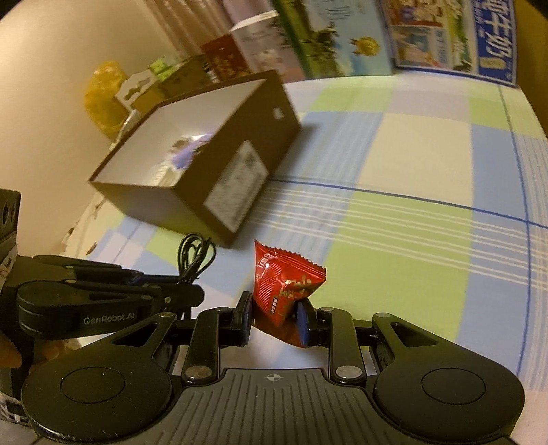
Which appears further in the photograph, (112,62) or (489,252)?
(112,62)

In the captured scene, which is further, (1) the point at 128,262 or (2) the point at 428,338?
(1) the point at 128,262

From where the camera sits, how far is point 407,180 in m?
0.28

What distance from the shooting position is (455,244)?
21.3cm

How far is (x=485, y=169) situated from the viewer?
0.23 meters

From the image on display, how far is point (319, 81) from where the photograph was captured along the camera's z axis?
500 mm

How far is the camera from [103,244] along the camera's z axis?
1.547ft

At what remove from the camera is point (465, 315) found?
0.17 m

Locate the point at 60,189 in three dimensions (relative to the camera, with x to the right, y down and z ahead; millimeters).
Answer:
(-1367, -292, 1184)

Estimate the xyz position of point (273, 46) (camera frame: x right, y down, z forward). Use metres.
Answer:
(-0.003, -0.431, 0.466)

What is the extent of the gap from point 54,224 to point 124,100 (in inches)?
35.29

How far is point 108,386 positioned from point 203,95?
1.648ft

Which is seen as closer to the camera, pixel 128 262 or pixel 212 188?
pixel 212 188

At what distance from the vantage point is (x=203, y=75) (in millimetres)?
1196

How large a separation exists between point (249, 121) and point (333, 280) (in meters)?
0.22

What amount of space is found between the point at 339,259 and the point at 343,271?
0.01 meters

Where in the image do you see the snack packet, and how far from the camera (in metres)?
[284, 284], 0.123 metres

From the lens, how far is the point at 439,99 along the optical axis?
0.33m
